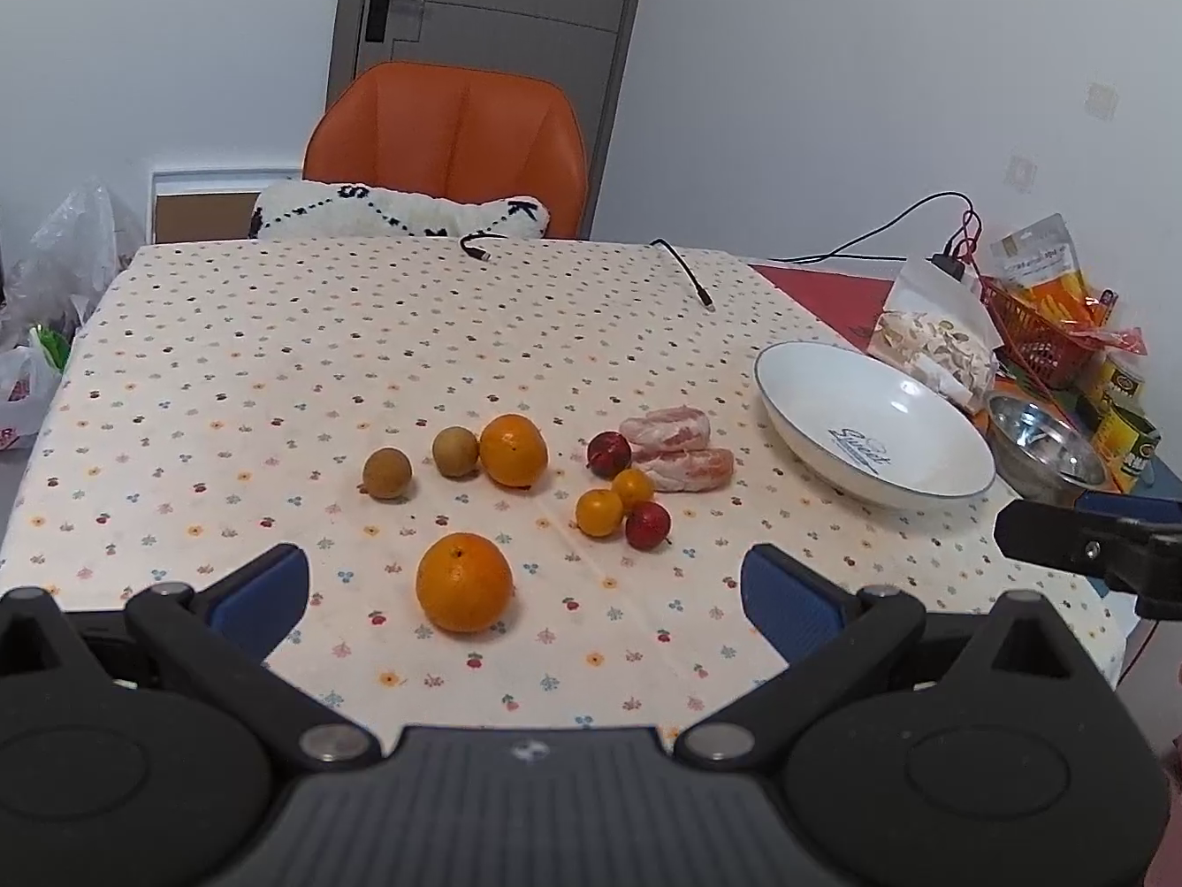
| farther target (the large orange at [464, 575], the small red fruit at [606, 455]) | The small red fruit |
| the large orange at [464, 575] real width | 4.1 centimeters |
